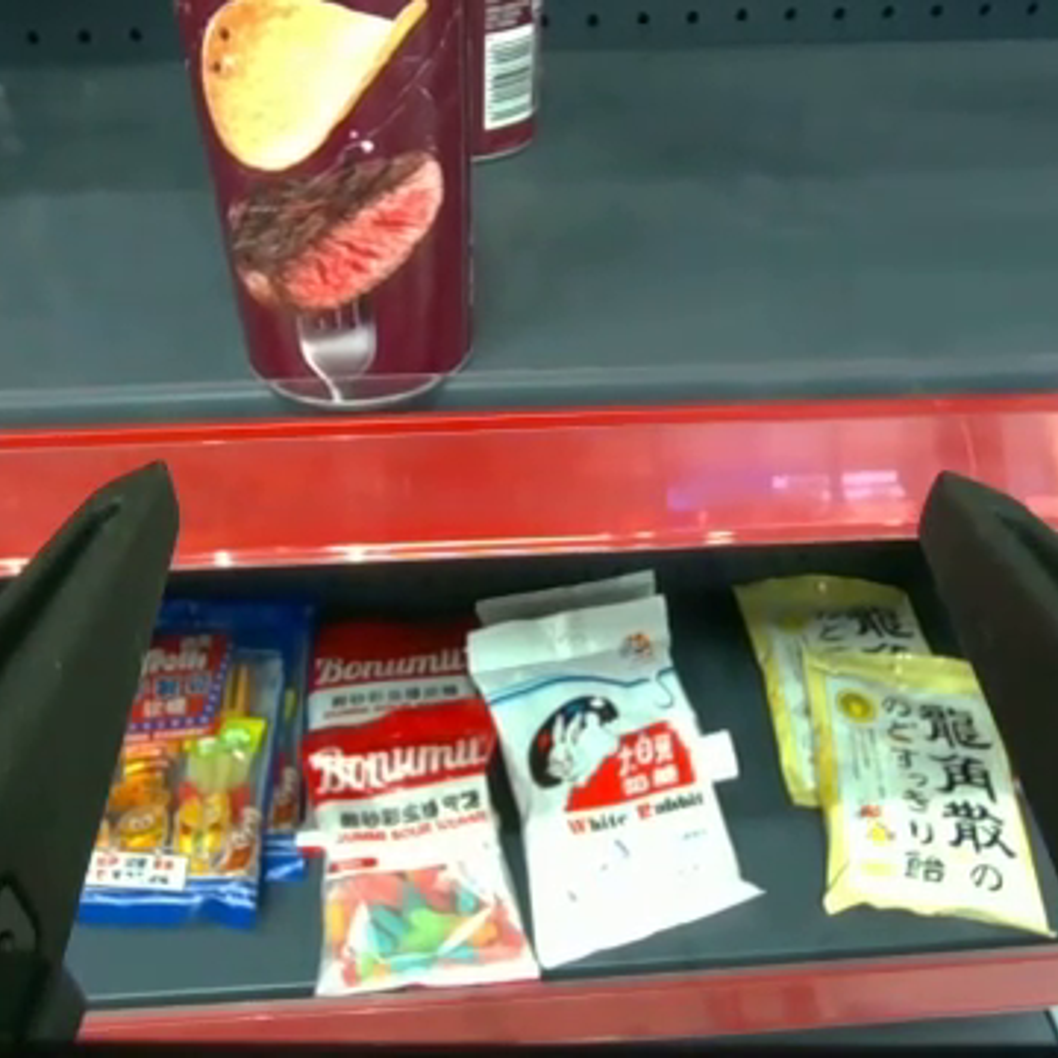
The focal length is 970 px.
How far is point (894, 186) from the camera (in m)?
0.366
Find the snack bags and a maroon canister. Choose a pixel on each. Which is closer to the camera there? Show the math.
Snack bags: pixel (621, 809), depth ≈ 60.0 cm
Maroon canister: pixel (336, 192), depth ≈ 22.0 cm
Comparison: 22.0 < 60.0
Answer: maroon canister
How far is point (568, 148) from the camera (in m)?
0.393
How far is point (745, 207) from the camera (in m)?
0.352
